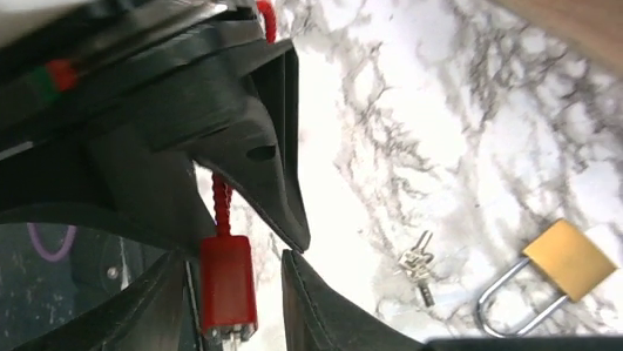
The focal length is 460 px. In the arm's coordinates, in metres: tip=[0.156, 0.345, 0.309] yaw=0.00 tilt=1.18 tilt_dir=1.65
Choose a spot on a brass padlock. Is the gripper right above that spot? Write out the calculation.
Brass padlock: pixel (569, 261)
Going straight down, the gripper lands at: (235, 263)
Error right in the image ≈ 0.221 m
Error up in the image ≈ 0.037 m
Image right, in the arm's axes = (cos(yaw), sin(yaw)) = (cos(0.00), sin(0.00)) = (1.000, 0.000)
Image up, in the arm's axes = (-sin(yaw), cos(yaw)) = (0.000, 1.000)
Move = error right · image right + error up · image up = 0.221 · (1.000, 0.000) + 0.037 · (0.000, 1.000) = (0.221, 0.037) m
Goal = tip + move = (0.156, 0.345) + (0.221, 0.037) = (0.377, 0.382) m
Distance to move = √(0.221² + 0.037²) = 0.224 m
Lined up (within 0.02 m)? 0.224 ≥ 0.02, so no
